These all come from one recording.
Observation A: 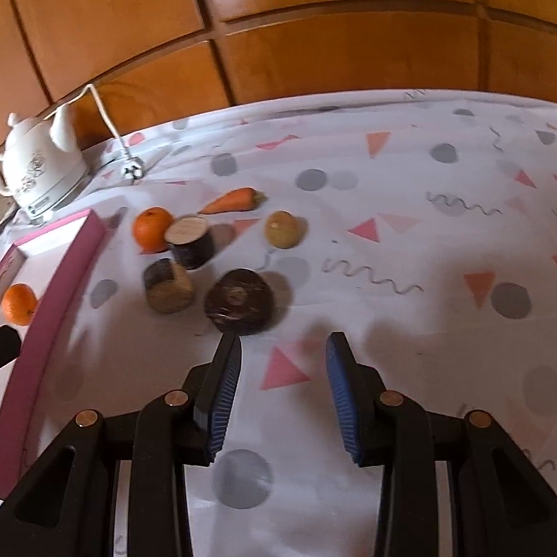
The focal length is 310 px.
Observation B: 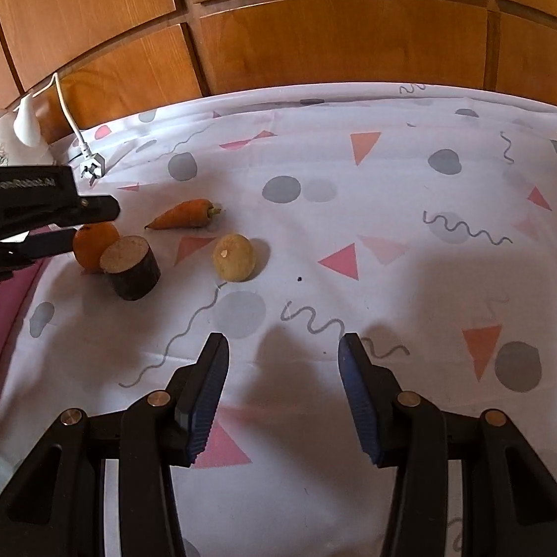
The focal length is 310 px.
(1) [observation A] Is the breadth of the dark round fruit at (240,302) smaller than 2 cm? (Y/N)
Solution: N
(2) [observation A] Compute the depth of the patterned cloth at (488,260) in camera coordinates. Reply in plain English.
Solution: It's 18.0 cm away.
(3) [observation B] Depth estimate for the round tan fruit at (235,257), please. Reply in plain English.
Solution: Roughly 17.3 cm from the viewpoint.
